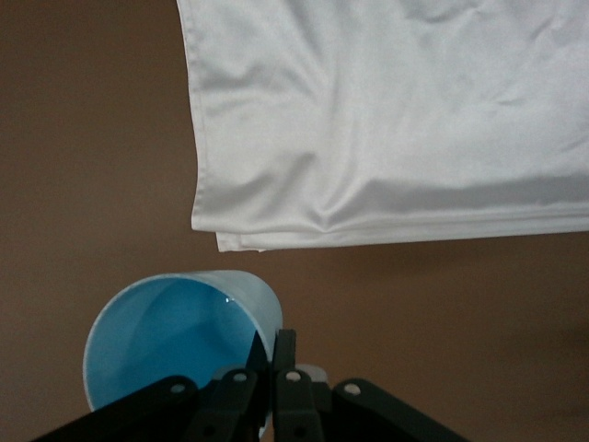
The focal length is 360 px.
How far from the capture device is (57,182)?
40.9 cm

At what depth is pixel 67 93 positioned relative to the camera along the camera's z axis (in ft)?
1.281

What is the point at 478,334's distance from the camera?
0.373 m

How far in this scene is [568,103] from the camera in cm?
32.6

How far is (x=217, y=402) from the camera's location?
9.9 cm

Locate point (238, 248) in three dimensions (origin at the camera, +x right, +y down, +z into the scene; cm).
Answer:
(-6.4, 2.5, 39.1)

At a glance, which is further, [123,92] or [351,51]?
[123,92]

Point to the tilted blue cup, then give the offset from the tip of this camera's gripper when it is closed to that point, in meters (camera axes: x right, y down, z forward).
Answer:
(166, 342), offset (-0.056, -0.003, 0.016)

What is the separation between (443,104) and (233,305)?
0.273m

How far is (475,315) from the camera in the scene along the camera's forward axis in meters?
0.370

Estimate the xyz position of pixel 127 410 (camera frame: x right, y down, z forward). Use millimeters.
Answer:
(-48, 52, 99)

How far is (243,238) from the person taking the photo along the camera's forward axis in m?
0.378

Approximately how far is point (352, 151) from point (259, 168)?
0.319 feet

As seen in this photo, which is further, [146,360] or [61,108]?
[61,108]

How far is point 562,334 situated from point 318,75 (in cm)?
36.1

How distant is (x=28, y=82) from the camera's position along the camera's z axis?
39.4 centimetres

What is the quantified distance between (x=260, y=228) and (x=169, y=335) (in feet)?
0.636

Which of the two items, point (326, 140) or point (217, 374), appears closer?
point (217, 374)
